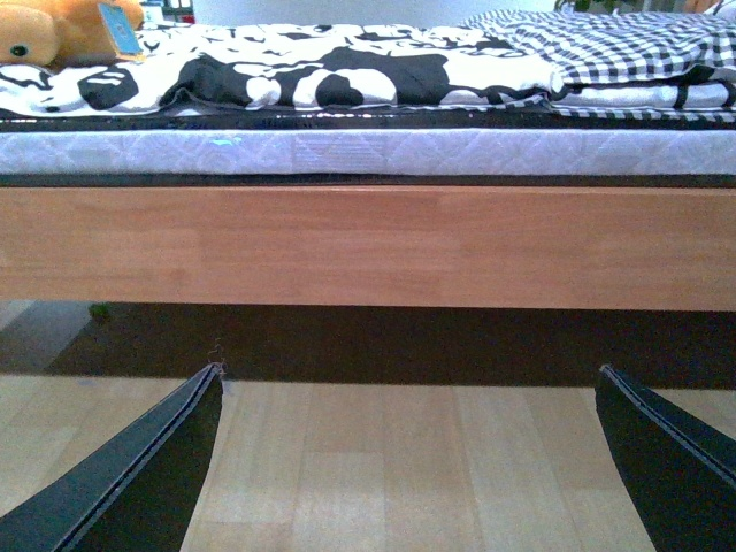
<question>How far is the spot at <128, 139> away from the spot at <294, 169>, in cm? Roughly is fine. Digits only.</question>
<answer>21</answer>
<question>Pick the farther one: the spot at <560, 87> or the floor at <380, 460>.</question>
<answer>floor at <380, 460></answer>
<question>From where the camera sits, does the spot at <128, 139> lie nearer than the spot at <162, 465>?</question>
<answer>No</answer>
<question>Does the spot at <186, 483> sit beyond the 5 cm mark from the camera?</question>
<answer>Yes</answer>
